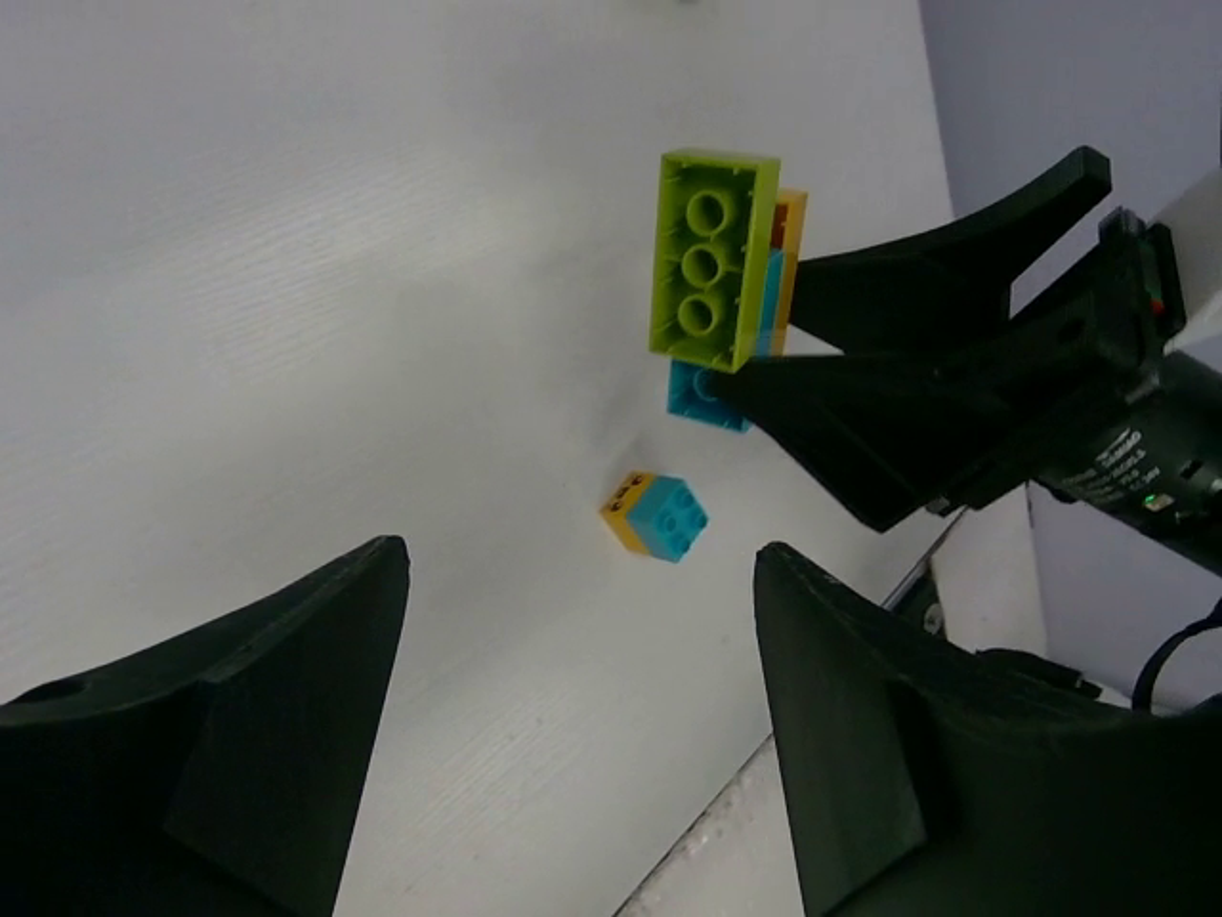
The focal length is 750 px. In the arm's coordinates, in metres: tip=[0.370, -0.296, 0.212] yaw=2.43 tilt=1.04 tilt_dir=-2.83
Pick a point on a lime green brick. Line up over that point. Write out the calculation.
Lime green brick: pixel (715, 195)
Going straight down, the gripper lands at: (272, 491)
Gap right in the picture ~ 0.077 m
Gap up in the picture ~ 0.093 m
Picture right, in the arm's axes = (cos(yaw), sin(yaw)) = (cos(2.43), sin(2.43)) = (-0.757, 0.653)
Picture up, in the arm's axes = (-sin(yaw), cos(yaw)) = (-0.653, -0.757)
Move = gap right * picture right + gap up * picture up = 0.077 * (-0.757, 0.653) + 0.093 * (-0.653, -0.757) = (-0.119, -0.020) m
Target = tip + move = (0.370, -0.296) + (-0.119, -0.020) = (0.251, -0.316) m
Length of the move = sqrt((-0.119)**2 + (-0.020)**2) = 0.121 m
Lined up before moving (within 0.02 m)? 0.121 >= 0.02, so no
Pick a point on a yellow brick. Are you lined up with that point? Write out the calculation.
Yellow brick: pixel (638, 482)
Going straight down, the gripper lands at: (272, 491)
Gap right in the picture ~ 0.183 m
Gap up in the picture ~ -0.004 m
Picture right, in the arm's axes = (cos(yaw), sin(yaw)) = (cos(2.43), sin(2.43)) = (-0.757, 0.653)
Picture up, in the arm's axes = (-sin(yaw), cos(yaw)) = (-0.653, -0.757)
Move = gap right * picture right + gap up * picture up = 0.183 * (-0.757, 0.653) + (-0.004) * (-0.653, -0.757) = (-0.136, 0.123) m
Target = tip + move = (0.370, -0.296) + (-0.136, 0.123) = (0.234, -0.173) m
Length of the move = sqrt((-0.136)**2 + 0.123**2) = 0.183 m
Lined up (within 0.02 m)? 0.183 >= 0.02, so no
